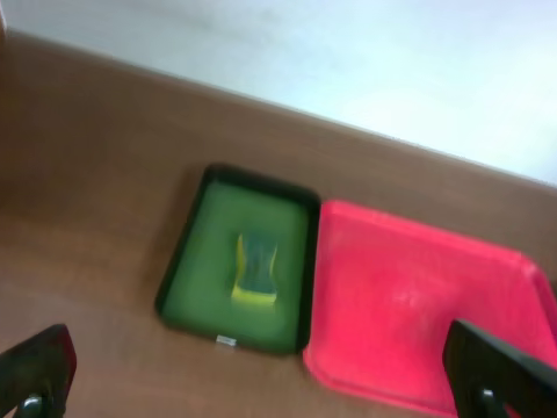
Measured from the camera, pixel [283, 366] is 0.454 metres away.
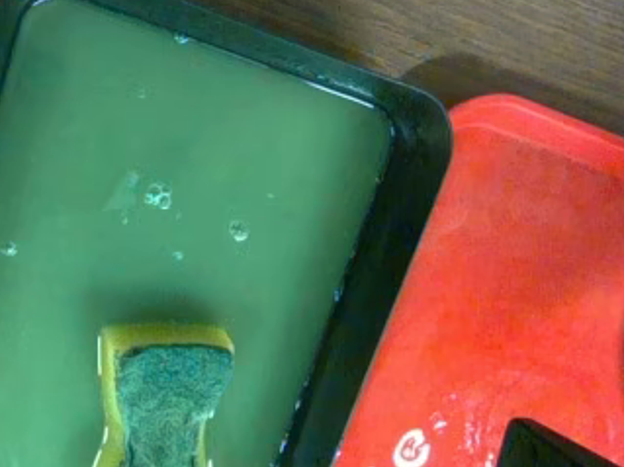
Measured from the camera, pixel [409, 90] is 0.265 metres away.
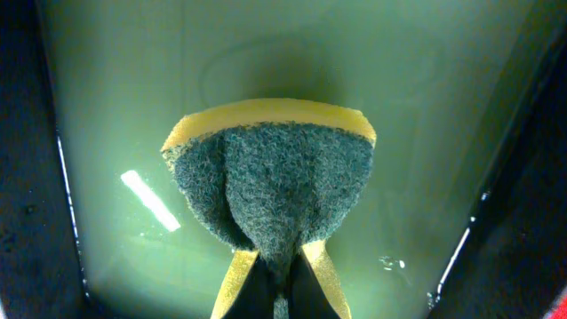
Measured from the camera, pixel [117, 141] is 0.124 metres away.
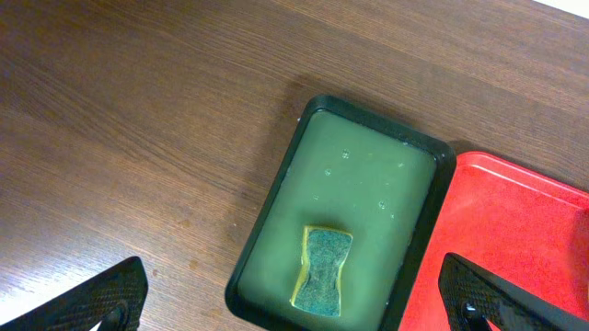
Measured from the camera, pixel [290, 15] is 0.423 metres away.
